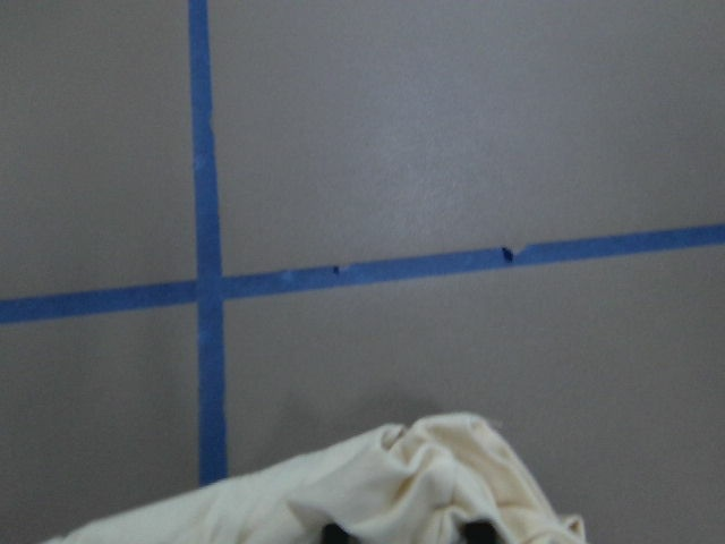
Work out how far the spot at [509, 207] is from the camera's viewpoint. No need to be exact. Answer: 24cm
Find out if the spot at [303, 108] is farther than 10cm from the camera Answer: Yes
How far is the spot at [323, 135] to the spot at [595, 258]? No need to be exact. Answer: 14cm
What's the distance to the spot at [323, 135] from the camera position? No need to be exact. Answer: 25cm
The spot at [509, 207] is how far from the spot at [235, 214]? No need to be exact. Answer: 12cm
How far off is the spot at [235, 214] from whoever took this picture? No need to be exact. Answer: 23cm
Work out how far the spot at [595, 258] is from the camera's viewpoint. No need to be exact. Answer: 23cm
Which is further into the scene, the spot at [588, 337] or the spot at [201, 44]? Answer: The spot at [201, 44]
